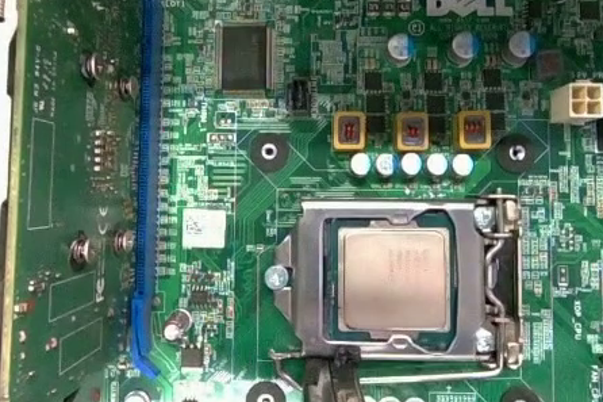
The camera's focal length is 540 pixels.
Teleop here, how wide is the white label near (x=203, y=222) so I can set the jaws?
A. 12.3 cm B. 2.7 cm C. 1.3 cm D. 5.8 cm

C

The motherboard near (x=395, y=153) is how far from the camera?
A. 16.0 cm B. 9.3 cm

A

